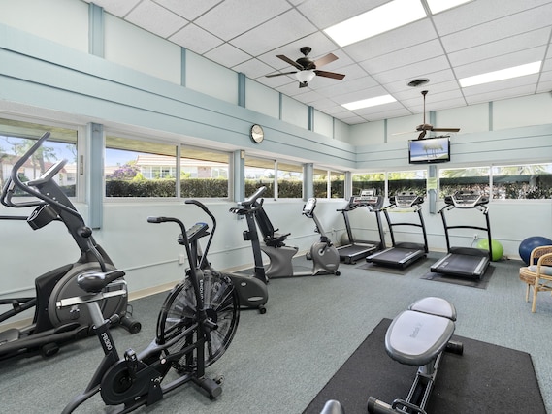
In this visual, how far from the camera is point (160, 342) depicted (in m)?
1.93

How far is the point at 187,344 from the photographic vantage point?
6.72 feet

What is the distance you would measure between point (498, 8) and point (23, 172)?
5.77 metres

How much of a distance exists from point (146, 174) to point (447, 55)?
5.00 m

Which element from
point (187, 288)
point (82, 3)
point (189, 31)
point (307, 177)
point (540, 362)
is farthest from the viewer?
point (307, 177)

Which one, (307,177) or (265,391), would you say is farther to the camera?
(307,177)

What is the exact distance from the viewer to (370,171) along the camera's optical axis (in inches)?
340

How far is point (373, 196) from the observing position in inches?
262

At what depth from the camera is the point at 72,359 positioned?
2435 mm

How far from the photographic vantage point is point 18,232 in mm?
2880

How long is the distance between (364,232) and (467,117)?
383 cm

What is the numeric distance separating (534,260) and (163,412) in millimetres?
5106

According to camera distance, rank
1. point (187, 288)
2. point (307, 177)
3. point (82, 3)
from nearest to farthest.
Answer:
point (187, 288), point (82, 3), point (307, 177)

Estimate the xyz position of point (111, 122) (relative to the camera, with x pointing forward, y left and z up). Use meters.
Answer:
(3.43, 2.01, 1.03)

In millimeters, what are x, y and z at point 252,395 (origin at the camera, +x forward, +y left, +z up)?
(2006, 166, -1326)

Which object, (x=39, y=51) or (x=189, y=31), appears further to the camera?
(x=189, y=31)

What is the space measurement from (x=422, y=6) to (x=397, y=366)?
3898 millimetres

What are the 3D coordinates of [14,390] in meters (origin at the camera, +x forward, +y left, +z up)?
(2.03, 1.90, -1.33)

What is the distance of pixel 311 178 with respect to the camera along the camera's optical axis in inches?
284

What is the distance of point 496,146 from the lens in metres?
6.54

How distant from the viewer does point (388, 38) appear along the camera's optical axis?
13.3 feet

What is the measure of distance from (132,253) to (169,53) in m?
2.91

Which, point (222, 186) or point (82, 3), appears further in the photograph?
point (222, 186)
